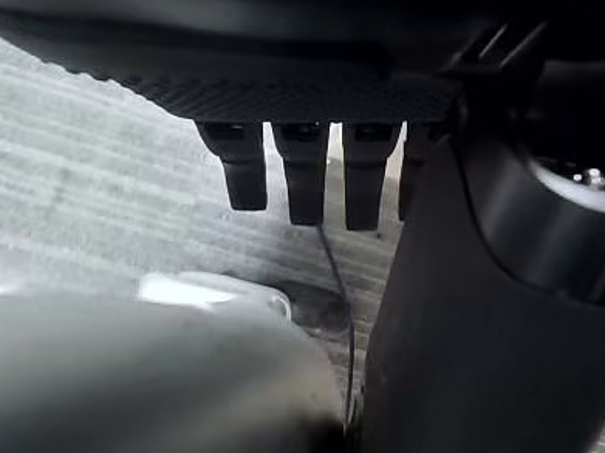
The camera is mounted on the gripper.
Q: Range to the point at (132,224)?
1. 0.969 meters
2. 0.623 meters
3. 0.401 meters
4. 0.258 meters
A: 2
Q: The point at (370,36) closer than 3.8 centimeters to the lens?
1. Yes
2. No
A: 2
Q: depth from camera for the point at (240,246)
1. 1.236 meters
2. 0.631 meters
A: 2
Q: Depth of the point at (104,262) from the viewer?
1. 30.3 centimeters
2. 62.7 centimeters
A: 2
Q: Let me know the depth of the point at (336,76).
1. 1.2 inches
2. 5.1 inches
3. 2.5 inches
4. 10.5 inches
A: 3
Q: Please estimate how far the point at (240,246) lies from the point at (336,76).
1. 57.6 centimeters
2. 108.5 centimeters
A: 1
